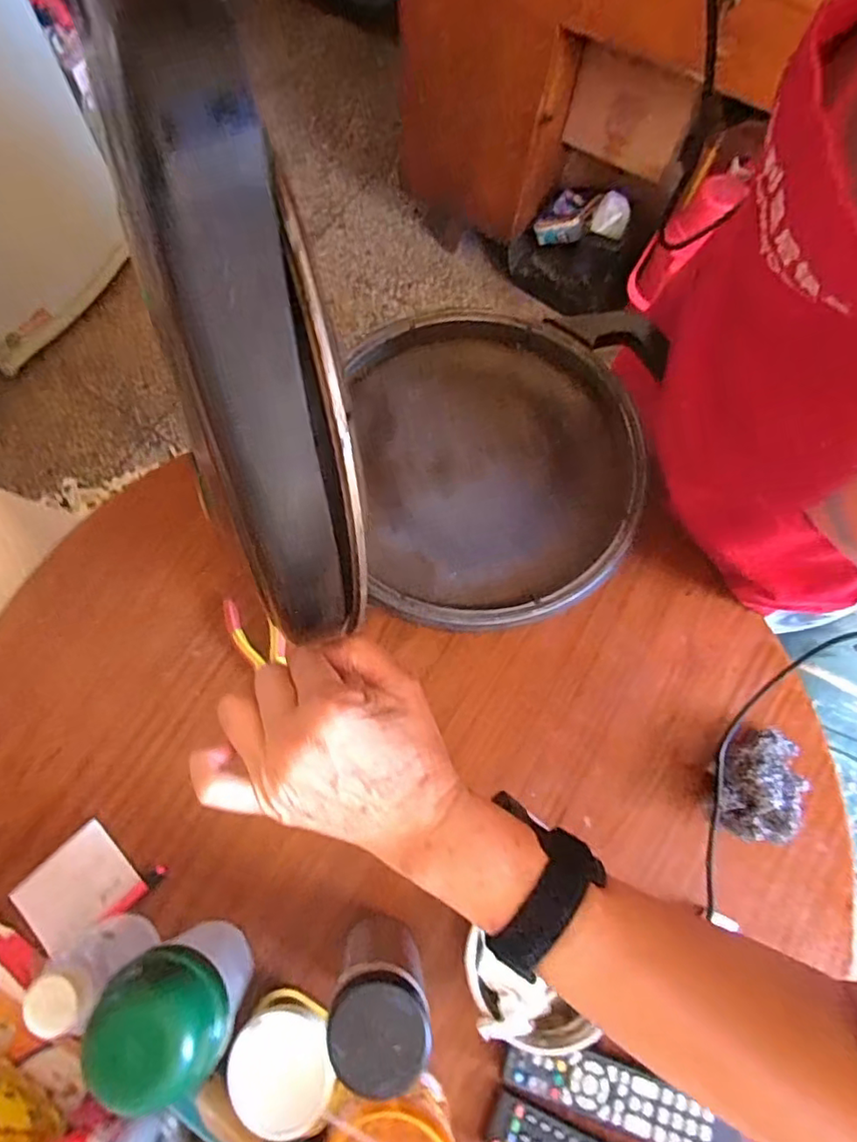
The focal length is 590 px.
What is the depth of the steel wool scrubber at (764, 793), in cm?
53.7
